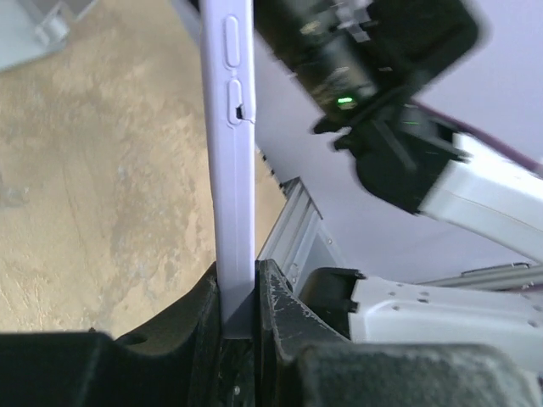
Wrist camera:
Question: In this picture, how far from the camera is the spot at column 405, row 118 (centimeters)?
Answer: 26.0 centimeters

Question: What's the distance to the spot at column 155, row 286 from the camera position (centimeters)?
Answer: 36.9 centimeters

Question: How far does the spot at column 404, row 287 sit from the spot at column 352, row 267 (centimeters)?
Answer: 37.8 centimeters

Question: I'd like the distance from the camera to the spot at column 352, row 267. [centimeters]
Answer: 74.8 centimeters

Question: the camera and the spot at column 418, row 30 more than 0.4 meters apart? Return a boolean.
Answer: false

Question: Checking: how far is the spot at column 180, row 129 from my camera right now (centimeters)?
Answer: 46.0 centimeters

